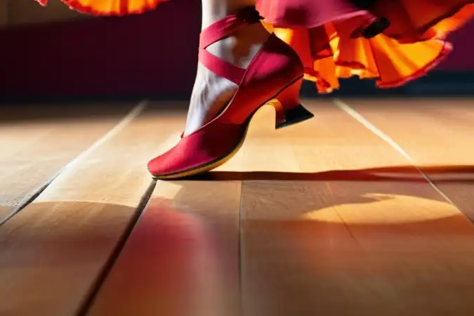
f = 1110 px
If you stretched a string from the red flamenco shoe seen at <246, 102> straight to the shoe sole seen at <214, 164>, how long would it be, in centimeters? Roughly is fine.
8
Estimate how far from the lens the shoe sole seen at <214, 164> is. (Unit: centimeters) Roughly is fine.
132
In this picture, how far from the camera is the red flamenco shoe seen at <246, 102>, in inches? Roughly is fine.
52
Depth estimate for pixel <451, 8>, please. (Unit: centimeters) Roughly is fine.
142
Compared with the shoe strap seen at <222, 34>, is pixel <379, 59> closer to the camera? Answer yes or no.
No
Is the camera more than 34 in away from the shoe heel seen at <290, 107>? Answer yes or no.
Yes
